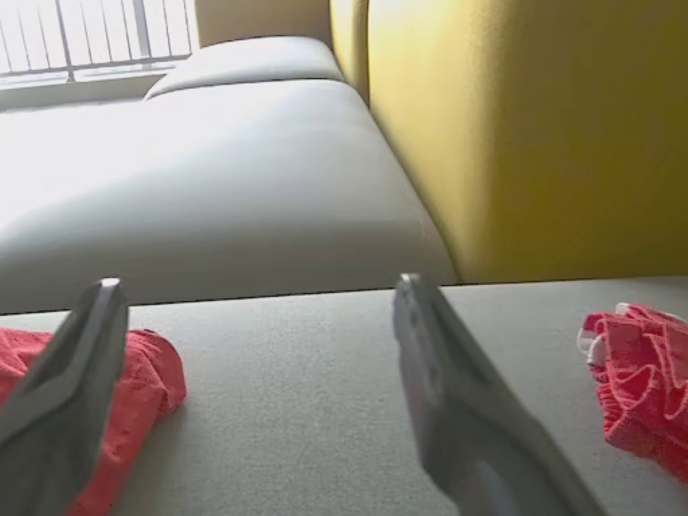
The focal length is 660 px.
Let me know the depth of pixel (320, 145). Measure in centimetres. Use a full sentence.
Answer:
The camera sees pixel (320, 145) at a depth of 100.0 centimetres.
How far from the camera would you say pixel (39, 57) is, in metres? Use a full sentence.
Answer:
Pixel (39, 57) is at a depth of 3.446 metres.
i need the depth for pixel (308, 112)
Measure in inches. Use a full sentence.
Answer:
The distance between the lens and pixel (308, 112) is 47.6 inches.
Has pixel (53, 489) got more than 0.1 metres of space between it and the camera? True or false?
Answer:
false
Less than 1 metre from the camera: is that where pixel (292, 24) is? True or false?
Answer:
false
